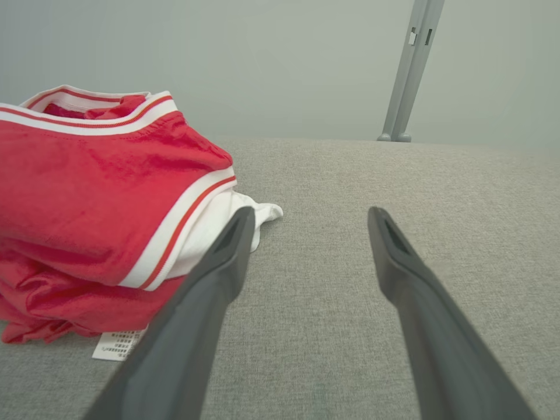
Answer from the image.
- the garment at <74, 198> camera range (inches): 5.9
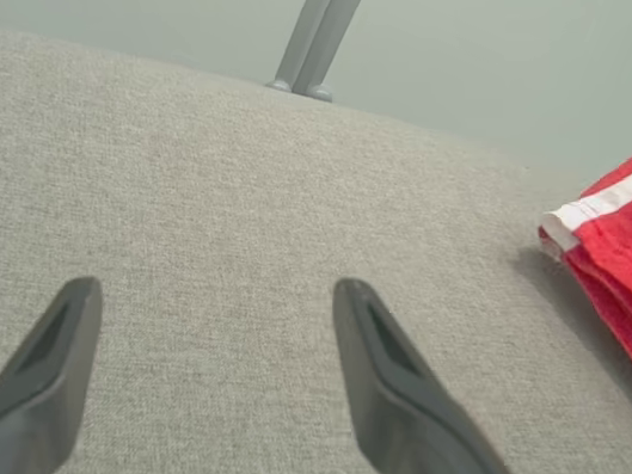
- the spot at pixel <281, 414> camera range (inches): 7.6
